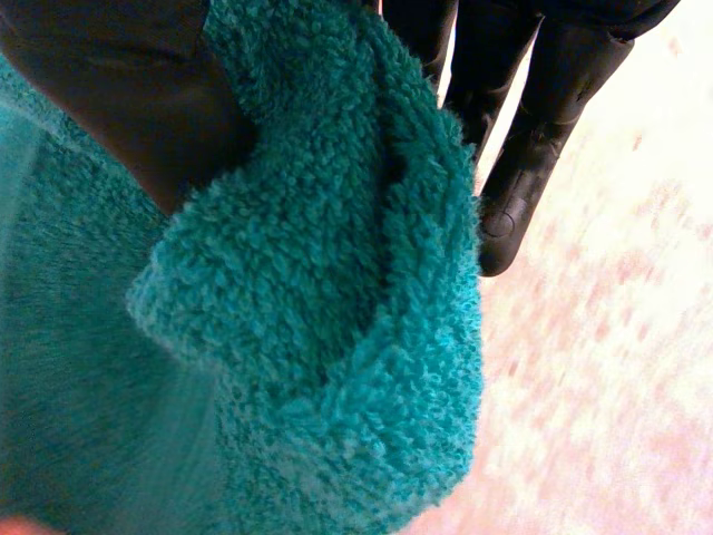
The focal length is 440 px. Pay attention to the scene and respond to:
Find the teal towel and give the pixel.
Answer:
(324, 302)

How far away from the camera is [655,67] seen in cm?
52.5

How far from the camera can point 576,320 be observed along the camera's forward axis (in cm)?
47.9

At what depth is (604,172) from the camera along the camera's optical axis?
50.1 cm

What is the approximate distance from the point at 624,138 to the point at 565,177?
9.4 centimetres

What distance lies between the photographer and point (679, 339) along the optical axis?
49.6cm

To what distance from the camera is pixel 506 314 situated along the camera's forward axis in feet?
1.530

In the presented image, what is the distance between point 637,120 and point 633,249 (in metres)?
0.154

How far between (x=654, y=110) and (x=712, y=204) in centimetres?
13.1

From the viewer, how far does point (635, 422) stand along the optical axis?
478 mm

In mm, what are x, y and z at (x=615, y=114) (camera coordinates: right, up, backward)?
(309, 176, -511)

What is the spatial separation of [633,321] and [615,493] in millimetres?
186

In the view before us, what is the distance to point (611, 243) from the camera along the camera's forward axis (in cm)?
49.4

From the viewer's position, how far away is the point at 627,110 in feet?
1.687

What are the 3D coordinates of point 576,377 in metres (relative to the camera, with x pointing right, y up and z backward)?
(0.242, -0.123, -0.472)
